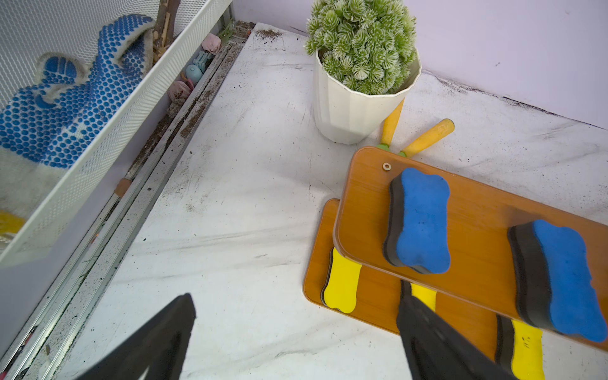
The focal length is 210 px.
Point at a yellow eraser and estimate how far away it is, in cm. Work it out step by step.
Location: (338, 294)
Opposite edges: (328, 277), (357, 284)
Apparent size = sqrt((357 - 328)**2 + (284 - 277)**2) = 30 px
Physical size ~ 3.6 cm
Depth = focal length * physical size / apparent size = 210 * 3.6 / 30 = 25.2 cm
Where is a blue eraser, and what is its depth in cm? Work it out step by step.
Location: (416, 236)
Opposite edges: (415, 269), (425, 174)
Apparent size = sqrt((425 - 415)**2 + (269 - 174)**2) = 96 px
Physical size ~ 6.8 cm
Depth = focal length * physical size / apparent size = 210 * 6.8 / 96 = 14.9 cm
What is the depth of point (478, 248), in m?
0.169
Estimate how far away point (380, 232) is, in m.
0.167
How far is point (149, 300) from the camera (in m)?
0.261
